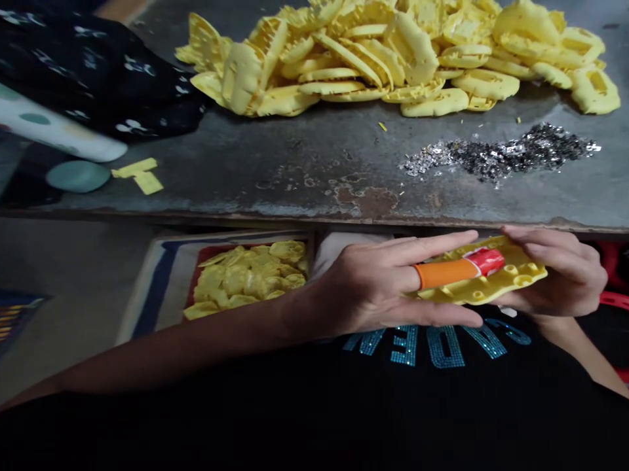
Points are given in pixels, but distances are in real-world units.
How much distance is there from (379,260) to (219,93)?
48.3 cm

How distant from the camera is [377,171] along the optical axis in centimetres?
32.3

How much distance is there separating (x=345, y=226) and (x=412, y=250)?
270 mm

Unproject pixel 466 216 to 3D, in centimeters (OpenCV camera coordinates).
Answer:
(19.1, -3.6, 23.7)

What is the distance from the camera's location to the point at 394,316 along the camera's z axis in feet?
0.428

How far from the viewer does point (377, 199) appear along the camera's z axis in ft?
1.008

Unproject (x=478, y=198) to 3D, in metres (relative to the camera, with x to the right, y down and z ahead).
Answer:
(0.215, -0.072, 0.238)

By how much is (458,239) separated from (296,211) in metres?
0.262

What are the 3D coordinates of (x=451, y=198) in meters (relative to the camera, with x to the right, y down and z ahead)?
(0.179, -0.071, 0.257)

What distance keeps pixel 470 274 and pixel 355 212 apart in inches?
8.72

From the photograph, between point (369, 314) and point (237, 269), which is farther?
point (237, 269)

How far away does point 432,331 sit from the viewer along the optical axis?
0.142 m

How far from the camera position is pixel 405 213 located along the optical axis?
279 mm

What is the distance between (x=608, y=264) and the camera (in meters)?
0.316

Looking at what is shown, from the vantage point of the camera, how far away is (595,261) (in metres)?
0.074

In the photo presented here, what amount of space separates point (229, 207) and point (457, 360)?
392mm

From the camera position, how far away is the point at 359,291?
0.398 ft

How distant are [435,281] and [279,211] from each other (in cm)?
29.6

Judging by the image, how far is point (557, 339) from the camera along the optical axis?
0.414 ft
